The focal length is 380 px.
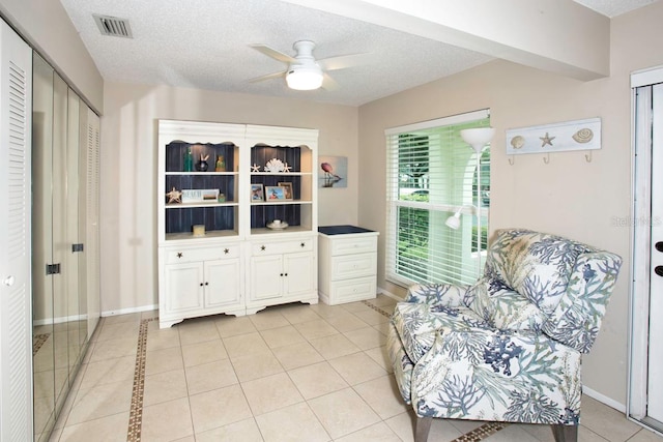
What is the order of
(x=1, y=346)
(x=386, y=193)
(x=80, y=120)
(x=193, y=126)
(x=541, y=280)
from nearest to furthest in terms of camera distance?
(x=1, y=346), (x=541, y=280), (x=80, y=120), (x=193, y=126), (x=386, y=193)

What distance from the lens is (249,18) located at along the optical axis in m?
2.41

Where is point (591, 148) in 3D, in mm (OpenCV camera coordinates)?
(1693, -473, 2455)

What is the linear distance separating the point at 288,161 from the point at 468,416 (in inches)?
135

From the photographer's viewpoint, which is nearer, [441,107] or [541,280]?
[541,280]

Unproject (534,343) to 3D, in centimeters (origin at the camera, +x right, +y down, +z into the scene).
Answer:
(104, 63, 193)

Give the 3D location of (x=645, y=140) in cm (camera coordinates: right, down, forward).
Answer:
(187, -48, 223)

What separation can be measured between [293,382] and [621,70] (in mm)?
2940

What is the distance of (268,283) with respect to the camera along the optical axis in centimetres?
409

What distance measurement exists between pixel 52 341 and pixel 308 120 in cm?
352

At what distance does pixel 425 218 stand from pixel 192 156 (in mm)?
2619

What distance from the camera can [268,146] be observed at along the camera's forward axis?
450 centimetres

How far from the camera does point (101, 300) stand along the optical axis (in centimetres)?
389

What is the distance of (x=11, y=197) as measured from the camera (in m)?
1.59

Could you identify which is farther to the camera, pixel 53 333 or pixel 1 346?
pixel 53 333

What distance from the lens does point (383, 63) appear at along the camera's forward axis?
3268 mm

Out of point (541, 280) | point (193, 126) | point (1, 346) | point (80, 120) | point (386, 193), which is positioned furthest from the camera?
point (386, 193)

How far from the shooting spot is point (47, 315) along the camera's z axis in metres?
2.03

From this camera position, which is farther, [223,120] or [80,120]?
[223,120]

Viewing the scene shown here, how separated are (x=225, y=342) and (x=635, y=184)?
3249 mm

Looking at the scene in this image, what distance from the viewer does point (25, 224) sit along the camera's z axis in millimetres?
1732

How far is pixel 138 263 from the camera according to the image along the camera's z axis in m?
4.02

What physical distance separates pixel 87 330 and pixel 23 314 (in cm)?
164
